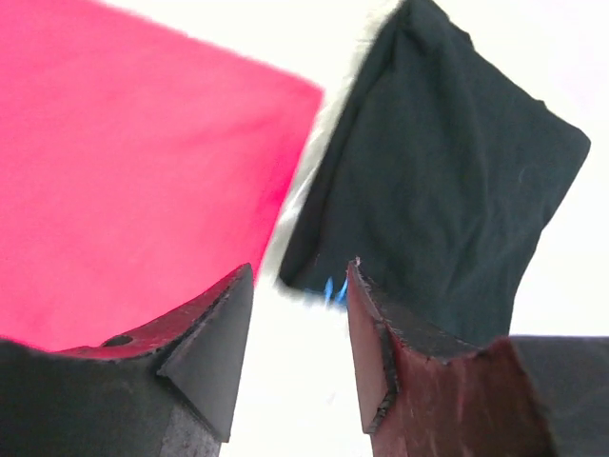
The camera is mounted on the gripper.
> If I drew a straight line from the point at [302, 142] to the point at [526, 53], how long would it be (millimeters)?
My estimate is 224mm.
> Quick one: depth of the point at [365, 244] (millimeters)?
About 288mm.
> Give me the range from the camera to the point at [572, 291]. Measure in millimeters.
363mm.
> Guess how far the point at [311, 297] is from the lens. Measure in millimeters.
That's 306mm.
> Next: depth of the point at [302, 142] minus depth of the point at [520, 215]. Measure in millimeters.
Something like -82mm.
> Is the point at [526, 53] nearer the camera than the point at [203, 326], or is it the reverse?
the point at [203, 326]
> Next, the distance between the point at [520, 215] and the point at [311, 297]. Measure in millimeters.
~211mm
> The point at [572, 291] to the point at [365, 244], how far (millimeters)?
The distance is about 232mm.
